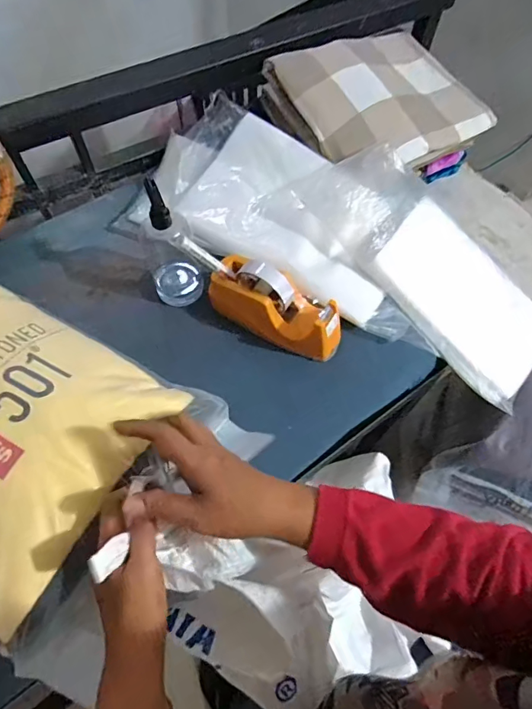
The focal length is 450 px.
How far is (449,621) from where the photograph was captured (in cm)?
30.6

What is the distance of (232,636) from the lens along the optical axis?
15.01 inches

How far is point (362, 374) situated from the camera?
646 millimetres

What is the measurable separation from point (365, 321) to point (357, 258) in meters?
0.101

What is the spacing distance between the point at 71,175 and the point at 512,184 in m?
1.912

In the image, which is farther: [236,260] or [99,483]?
[236,260]

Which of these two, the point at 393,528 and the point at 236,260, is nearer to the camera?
the point at 393,528

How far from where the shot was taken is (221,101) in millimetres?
773

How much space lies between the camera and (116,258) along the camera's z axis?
0.730m

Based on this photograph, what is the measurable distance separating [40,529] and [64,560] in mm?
33

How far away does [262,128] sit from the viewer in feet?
2.485

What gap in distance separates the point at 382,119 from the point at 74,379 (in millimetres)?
634

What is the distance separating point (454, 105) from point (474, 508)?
2.439 feet

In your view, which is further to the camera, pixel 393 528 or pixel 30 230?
pixel 30 230

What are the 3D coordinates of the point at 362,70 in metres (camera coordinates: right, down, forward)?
(0.163, -0.477, 0.757)

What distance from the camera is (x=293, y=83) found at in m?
0.737

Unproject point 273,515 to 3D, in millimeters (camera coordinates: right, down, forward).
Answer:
(5, 115, 321)

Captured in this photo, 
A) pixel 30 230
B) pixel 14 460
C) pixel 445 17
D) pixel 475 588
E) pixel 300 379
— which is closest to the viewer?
pixel 475 588

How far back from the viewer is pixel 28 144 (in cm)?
72.1

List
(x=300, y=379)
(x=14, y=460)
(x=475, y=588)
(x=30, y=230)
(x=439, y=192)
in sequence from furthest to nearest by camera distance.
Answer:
(x=439, y=192)
(x=30, y=230)
(x=300, y=379)
(x=14, y=460)
(x=475, y=588)

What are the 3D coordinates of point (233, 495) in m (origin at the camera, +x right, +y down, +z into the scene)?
(-0.023, 0.101, 0.324)

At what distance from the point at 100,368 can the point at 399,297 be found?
44.0 cm

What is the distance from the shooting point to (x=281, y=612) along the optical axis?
34.2 centimetres
